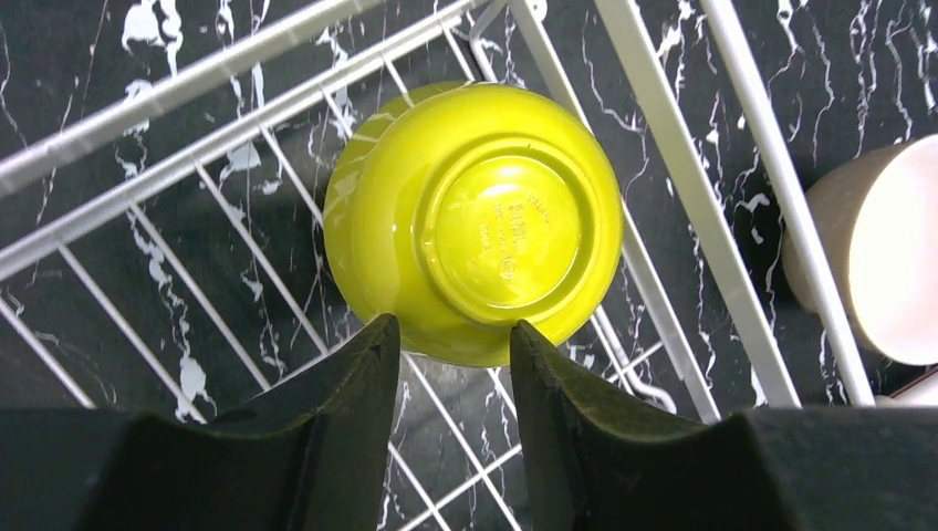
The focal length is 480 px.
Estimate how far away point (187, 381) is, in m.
0.218
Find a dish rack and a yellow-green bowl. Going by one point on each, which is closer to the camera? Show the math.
Dish rack: pixel (66, 146), depth: about 10.7 cm
Yellow-green bowl: pixel (473, 207), depth: about 14.4 cm
Comparison: 10.7 < 14.4
Closer to the camera: dish rack
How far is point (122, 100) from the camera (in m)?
0.199
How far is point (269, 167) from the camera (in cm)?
21.6
